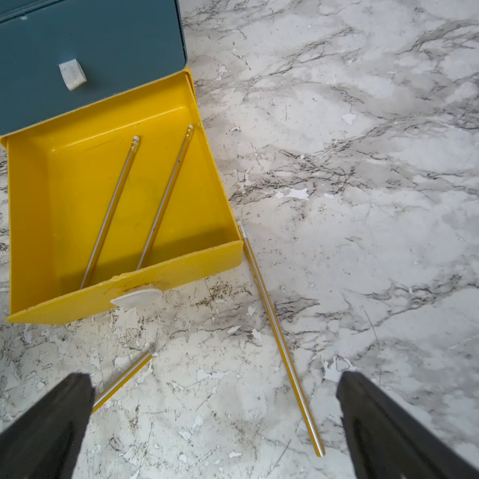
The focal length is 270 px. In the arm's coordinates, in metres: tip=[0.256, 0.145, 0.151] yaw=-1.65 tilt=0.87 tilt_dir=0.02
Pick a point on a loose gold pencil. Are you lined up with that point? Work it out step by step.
Loose gold pencil: at (282, 340)
Going straight down, the gripper lands at: (228, 373)
Error right in the picture: about 0.045 m
Error up in the picture: about 0.025 m
Picture right, in the arm's axes = (cos(yaw), sin(yaw)) = (cos(-1.65), sin(-1.65)) = (-0.079, -0.997)
Picture up, in the arm's axes = (-sin(yaw), cos(yaw)) = (0.997, -0.079)
Move = error right * picture right + error up * picture up = 0.045 * (-0.079, -0.997) + 0.025 * (0.997, -0.079) = (0.021, -0.047) m
Goal = tip + move = (0.256, 0.145) + (0.021, -0.047) = (0.277, 0.098) m
Length of the move = sqrt(0.021^2 + (-0.047)^2) = 0.051 m
Lined up (within 0.02 m)? 0.051 >= 0.02, so no
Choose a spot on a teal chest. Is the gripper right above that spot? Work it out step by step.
Teal chest: at (21, 82)
Going straight down, the gripper lands at: (228, 373)
Error right in the picture: about -0.152 m
Error up in the picture: about 0.194 m
Picture right, in the arm's axes = (cos(yaw), sin(yaw)) = (cos(-1.65), sin(-1.65)) = (-0.079, -0.997)
Picture up, in the arm's axes = (-sin(yaw), cos(yaw)) = (0.997, -0.079)
Move = error right * picture right + error up * picture up = -0.152 * (-0.079, -0.997) + 0.194 * (0.997, -0.079) = (0.205, 0.136) m
Goal = tip + move = (0.256, 0.145) + (0.205, 0.136) = (0.461, 0.281) m
Length of the move = sqrt(0.205^2 + 0.136^2) = 0.246 m
Lined up (within 0.02 m)? 0.246 >= 0.02, so no
